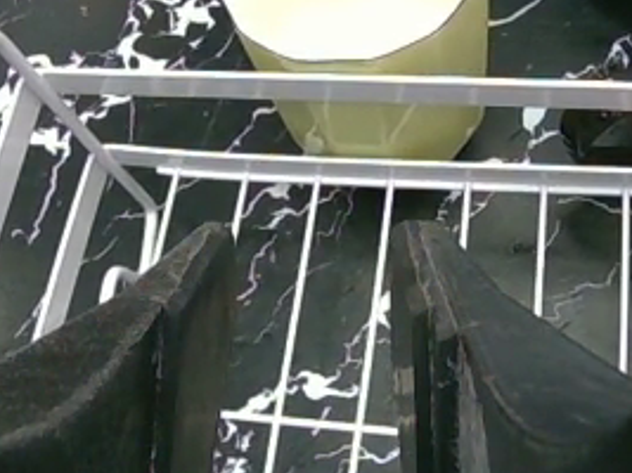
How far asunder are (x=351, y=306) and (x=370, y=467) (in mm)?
58

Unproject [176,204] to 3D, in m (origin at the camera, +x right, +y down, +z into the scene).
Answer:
(-0.056, -0.013, 0.382)

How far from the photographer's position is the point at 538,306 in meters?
0.333

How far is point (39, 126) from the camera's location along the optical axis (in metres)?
0.408

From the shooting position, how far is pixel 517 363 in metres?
0.086

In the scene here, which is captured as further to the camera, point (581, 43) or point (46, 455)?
point (581, 43)

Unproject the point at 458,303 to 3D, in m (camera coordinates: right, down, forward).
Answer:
(0.016, 0.007, 0.105)

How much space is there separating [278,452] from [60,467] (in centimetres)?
27.7

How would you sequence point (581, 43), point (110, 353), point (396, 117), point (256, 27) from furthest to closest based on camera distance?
point (581, 43) → point (396, 117) → point (256, 27) → point (110, 353)

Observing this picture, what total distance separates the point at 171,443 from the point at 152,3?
1.140ft

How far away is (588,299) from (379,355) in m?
0.078

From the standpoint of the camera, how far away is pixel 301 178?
12.83 inches

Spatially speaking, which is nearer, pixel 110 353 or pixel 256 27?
pixel 110 353

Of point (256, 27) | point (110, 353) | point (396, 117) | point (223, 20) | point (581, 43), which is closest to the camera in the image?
point (110, 353)

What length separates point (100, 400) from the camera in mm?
81

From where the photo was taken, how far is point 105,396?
8.2 cm

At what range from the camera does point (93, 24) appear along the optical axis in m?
0.422

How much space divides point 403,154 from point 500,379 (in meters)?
0.238

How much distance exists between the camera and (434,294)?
0.359ft

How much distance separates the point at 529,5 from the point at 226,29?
0.434 feet

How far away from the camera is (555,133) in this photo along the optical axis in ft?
1.183

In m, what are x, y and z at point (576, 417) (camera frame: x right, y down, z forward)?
(0.020, 0.014, 0.071)

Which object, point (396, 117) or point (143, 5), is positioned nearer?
point (396, 117)
